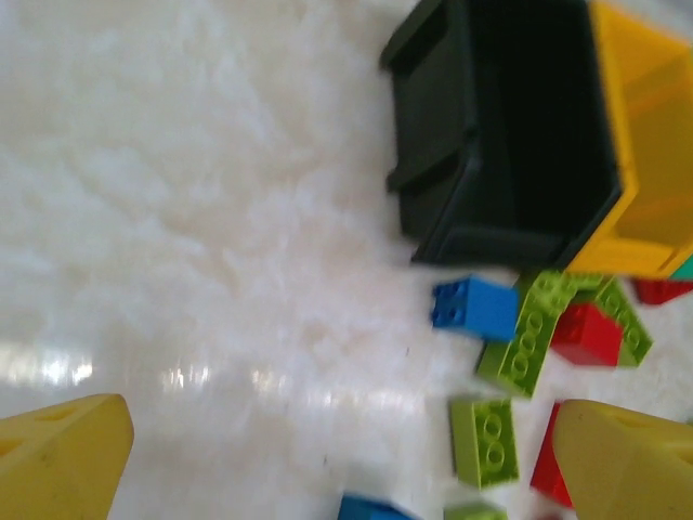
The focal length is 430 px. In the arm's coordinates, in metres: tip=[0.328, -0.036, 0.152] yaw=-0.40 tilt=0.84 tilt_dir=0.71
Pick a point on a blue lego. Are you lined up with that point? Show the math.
Blue lego: at (474, 307)
Where the gripper would land if it went straight down: (219, 399)
Error right in the picture: about 0.136 m
Error up in the picture: about 0.052 m
Picture right, in the arm's axes = (cos(yaw), sin(yaw)) = (cos(-0.40), sin(-0.40)) = (0.921, -0.389)
Picture up, in the arm's axes = (-sin(yaw), cos(yaw)) = (0.389, 0.921)
Move = error right * picture right + error up * picture up = 0.136 * (0.921, -0.389) + 0.052 * (0.389, 0.921) = (0.145, -0.005) m
Goal = tip + move = (0.328, -0.036) + (0.145, -0.005) = (0.473, -0.041) m
Distance to move = sqrt(0.145^2 + (-0.005)^2) = 0.145 m
Lined up (within 0.02 m)? 0.145 >= 0.02, so no
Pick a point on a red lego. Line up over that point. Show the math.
Red lego: at (585, 334)
Where the gripper would land if it went straight down: (219, 399)
Error right in the picture: about 0.232 m
Error up in the picture: about 0.041 m
Picture right, in the arm's axes = (cos(yaw), sin(yaw)) = (cos(-0.40), sin(-0.40)) = (0.921, -0.389)
Picture up, in the arm's axes = (-sin(yaw), cos(yaw)) = (0.389, 0.921)
Move = error right * picture right + error up * picture up = 0.232 * (0.921, -0.389) + 0.041 * (0.389, 0.921) = (0.230, -0.052) m
Goal = tip + move = (0.328, -0.036) + (0.230, -0.052) = (0.558, -0.088) m
Distance to move = sqrt(0.230^2 + (-0.052)^2) = 0.236 m
Lined up before the move (within 0.02 m)? 0.236 >= 0.02, so no
